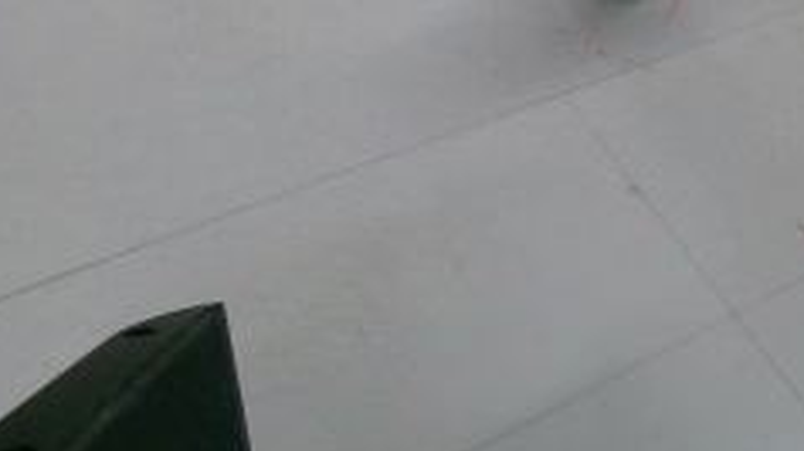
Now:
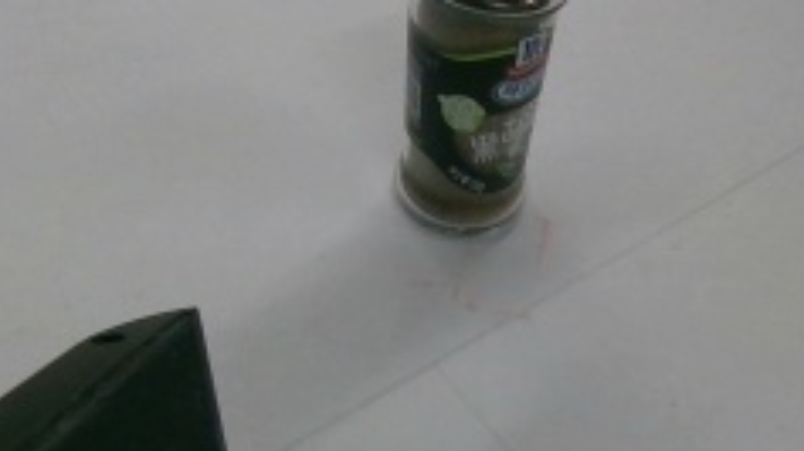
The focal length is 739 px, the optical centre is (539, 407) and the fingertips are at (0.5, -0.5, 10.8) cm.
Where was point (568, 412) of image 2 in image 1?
[677, 145]
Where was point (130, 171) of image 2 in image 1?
out of view
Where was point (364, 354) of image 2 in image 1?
[504, 78]
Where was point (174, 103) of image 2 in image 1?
out of view
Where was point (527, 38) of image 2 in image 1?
out of view
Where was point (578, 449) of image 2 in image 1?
[682, 174]
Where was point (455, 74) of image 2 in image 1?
out of view
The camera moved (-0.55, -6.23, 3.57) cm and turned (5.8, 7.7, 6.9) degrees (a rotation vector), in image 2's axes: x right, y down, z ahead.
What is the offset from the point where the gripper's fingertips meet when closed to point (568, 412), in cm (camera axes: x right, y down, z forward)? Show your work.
Match in image 1: (677, 145)
Lens distortion: small
Corrected for the turn = (677, 145) rotated by (-5.8, -7.7, -6.9) degrees = (547, 221)
Shift in y = 221 - 412 = -191 px
Pixels from centre = 221 - 407 = -186 px
Depth = (focal length × move down - pixels from centre × move ahead) / shift = (739 × (-6.23) - (-186) × 3.57) / (-191) = (-4603.97 - (-664.02)) / (-191) = -3939.95 / (-191) = 20.6 cm
Right of the camera = (x - centre x) × depth / focal length = (568 - 539) × 20.6 / 739 = 0.8 cm
Down from the camera = (y - centre y) × depth / focal length = (412 - 407) × 20.6 / 739 = 0.1 cm
From the fingertips = (right, down, depth) - fingertips = (0.8, 0.1, 20.6) - (0.5, -0.5, 10.8) = (0.3, 0.6, 9.8) cm
Between the fingers? no
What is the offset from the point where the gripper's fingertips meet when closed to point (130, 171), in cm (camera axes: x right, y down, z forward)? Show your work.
Match in image 1: out of view, so can't triangulate
Depth by eye ≈ 22.2 cm
Right of the camera ≈ -12.4 cm
Down from the camera ≈ -7.2 cm
From the fingertips = (right, down, depth) - fingertips = (-12.4, -7.2, 22.2) - (0.5, -0.5, 10.8) = (-12.9, -6.7, 11.4) cm
Between the fingers? no
